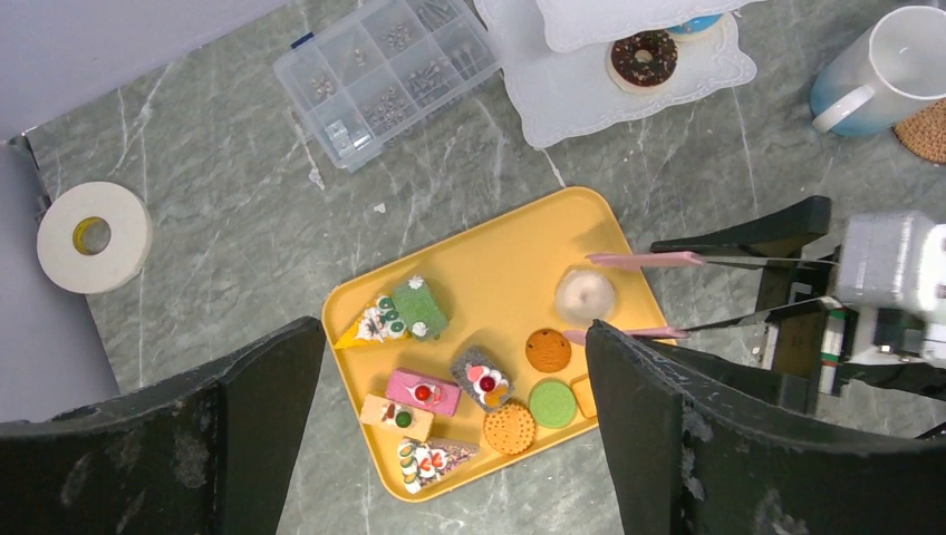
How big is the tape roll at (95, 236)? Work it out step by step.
Actual span ≈ 12.0 cm
Edge pixels: (71, 290), (118, 185)
Span in the image = sqrt((118 - 71)^2 + (290 - 185)^2) = 115 px
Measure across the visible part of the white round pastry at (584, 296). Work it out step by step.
Actual span ≈ 5.7 cm
Edge pixels: (555, 308), (611, 285)
Span in the image = sqrt((611 - 555)^2 + (308 - 285)^2) = 61 px
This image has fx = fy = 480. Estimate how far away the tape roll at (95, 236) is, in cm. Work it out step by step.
Distance from the camera = focal length * actual span / span in the image = 480 * 12.0 / 115 = 50.1 cm
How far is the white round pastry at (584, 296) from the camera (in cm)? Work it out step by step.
Distance from the camera = focal length * actual span / span in the image = 480 * 5.7 / 61 = 44.9 cm
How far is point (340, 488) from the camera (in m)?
0.465
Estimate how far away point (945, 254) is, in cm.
19.3
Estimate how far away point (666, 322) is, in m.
0.472
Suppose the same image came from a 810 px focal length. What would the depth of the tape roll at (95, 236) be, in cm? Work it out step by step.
Distance from the camera = focal length * actual span / span in the image = 810 * 12.0 / 115 = 84.5 cm
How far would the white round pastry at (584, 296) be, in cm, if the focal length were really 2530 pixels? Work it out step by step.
Distance from the camera = focal length * actual span / span in the image = 2530 * 5.7 / 61 = 236.4 cm
